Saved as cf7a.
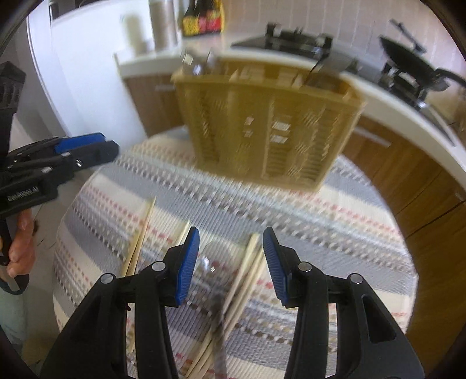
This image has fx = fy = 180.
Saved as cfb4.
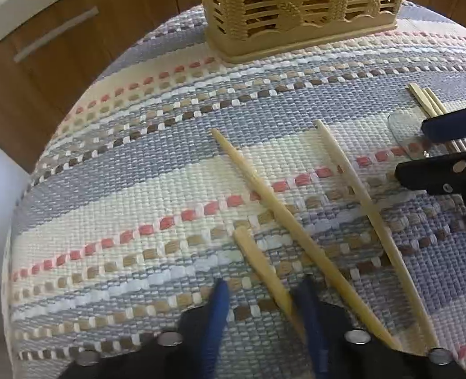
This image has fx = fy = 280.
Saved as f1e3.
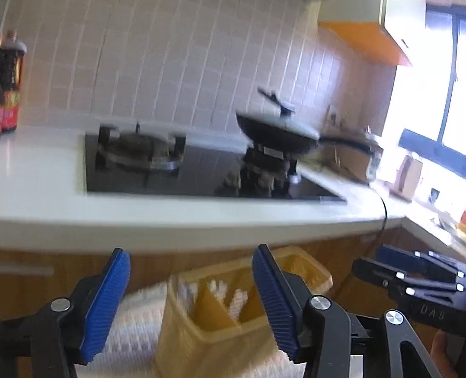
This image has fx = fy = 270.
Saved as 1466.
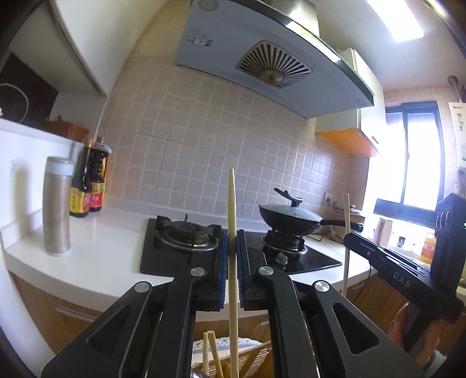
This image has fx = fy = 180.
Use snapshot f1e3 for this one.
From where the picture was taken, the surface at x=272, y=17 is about 0.937 m away.
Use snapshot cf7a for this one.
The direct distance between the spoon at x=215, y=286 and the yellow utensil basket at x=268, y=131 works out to 0.171 m.
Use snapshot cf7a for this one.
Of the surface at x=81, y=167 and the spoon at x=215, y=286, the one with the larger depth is the spoon at x=215, y=286.
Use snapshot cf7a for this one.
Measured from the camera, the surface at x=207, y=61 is 0.170 m away.
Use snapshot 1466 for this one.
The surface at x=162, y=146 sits 0.761 m from the camera.
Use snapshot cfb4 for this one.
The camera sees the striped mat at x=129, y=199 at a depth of 0.158 m.
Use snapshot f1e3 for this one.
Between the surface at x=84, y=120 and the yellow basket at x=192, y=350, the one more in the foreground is the yellow basket at x=192, y=350.
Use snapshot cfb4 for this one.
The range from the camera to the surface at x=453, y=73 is 0.178 m.
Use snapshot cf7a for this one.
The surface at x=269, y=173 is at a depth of 0.222 m.
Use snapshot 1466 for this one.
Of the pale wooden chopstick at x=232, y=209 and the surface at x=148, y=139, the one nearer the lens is the pale wooden chopstick at x=232, y=209.
